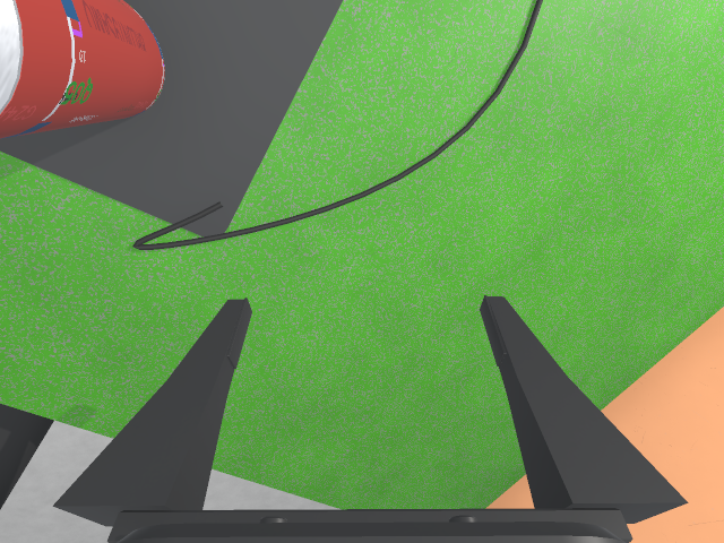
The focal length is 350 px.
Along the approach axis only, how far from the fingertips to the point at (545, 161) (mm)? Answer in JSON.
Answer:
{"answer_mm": 160}
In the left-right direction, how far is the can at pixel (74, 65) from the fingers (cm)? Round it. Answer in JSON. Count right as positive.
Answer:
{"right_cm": -7}
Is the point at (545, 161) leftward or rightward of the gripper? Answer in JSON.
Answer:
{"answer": "right"}
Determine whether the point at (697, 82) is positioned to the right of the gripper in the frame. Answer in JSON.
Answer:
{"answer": true}
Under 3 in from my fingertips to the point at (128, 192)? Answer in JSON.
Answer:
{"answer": false}
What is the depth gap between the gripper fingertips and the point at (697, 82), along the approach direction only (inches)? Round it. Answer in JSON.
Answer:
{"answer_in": 8}
